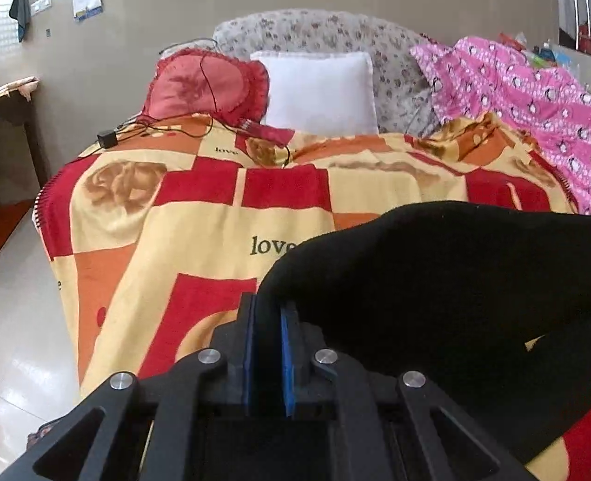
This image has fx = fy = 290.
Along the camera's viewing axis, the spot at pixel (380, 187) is 14.9 in out.
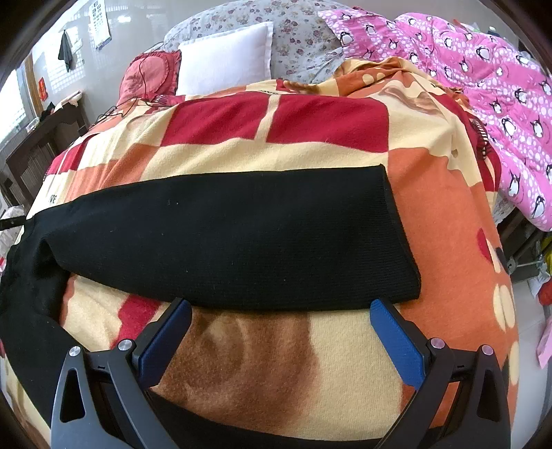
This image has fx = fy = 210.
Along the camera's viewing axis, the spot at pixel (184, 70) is 21.3 in out.
